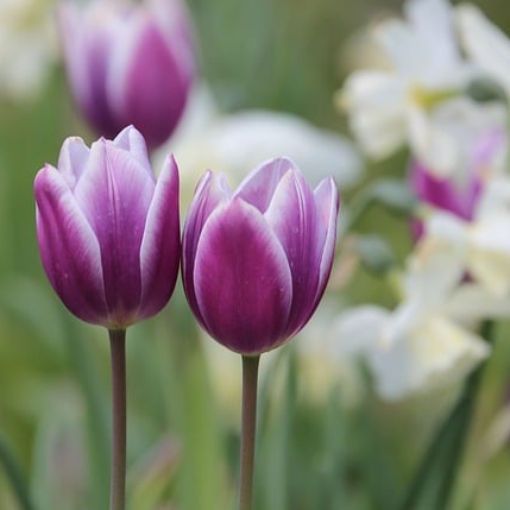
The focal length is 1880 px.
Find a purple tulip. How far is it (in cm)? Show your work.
Position in the image: (109, 228)
Endpoints: (100, 138), (121, 328)
Apparent span = √((121 - 100)² + (328 - 138)²) = 191 px
Physical span ≈ 5.1 cm
Distance = focal length · physical span / apparent span = 1880 · 5.1 / 191 = 50.2 cm
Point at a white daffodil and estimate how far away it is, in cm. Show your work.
Position in the image: (427, 327)
Endpoints: (367, 363), (484, 289)
Apparent span = √((484 - 367)² + (363 - 289)²) = 138 px
Physical span ≈ 5.0 cm
Distance = focal length · physical span / apparent span = 1880 · 5.0 / 138 = 68.1 cm
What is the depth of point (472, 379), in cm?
67.4
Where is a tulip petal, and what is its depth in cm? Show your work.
Position in the image: (117, 221)
Endpoints: (109, 143), (124, 321)
Apparent span = √((124 - 109)² + (321 - 143)²) = 179 px
Physical span ≈ 4.8 cm
Distance = focal length · physical span / apparent span = 1880 · 4.8 / 179 = 50.4 cm
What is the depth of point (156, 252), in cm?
49.7
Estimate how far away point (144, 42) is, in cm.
84.4
